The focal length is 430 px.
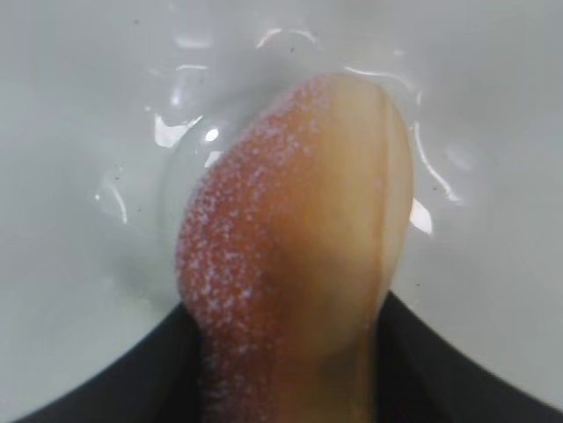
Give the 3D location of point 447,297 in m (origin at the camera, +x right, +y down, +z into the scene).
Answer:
(0.063, 0.038, 0.167)

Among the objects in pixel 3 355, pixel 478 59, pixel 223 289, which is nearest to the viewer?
pixel 223 289

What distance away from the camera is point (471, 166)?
0.492ft

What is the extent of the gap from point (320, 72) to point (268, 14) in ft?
0.087

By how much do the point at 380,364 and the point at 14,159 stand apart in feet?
0.381

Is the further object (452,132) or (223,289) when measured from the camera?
(452,132)

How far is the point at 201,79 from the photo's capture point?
0.501 ft

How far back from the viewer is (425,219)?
163mm

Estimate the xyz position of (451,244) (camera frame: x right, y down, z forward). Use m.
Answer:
(0.062, 0.017, 0.160)

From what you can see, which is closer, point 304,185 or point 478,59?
point 304,185

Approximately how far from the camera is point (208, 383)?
3.56 inches

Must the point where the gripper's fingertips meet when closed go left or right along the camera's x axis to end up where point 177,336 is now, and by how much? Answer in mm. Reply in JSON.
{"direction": "left", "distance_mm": 24}

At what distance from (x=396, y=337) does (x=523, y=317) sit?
112 mm

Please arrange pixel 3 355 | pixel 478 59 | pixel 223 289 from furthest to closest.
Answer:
1. pixel 3 355
2. pixel 478 59
3. pixel 223 289

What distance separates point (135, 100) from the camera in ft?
0.489

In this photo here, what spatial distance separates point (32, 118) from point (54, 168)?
0.018m

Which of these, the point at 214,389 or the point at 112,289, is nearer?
the point at 214,389

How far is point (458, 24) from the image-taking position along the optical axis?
5.17 inches

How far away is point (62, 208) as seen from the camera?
0.144m

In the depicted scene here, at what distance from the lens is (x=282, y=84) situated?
0.509 feet

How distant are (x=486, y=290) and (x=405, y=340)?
9.5 cm

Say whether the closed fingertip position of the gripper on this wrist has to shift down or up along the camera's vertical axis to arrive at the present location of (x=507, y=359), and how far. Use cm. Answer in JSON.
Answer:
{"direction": "down", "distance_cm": 3.4}

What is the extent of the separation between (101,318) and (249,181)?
0.097 metres

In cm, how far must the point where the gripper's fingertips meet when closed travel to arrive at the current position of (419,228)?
6.8

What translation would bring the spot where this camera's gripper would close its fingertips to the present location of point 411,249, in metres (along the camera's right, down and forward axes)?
(0.047, -0.012, 0.044)

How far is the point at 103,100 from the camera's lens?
14.2cm

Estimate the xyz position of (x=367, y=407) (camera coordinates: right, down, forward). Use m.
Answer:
(0.019, 0.046, 0.096)
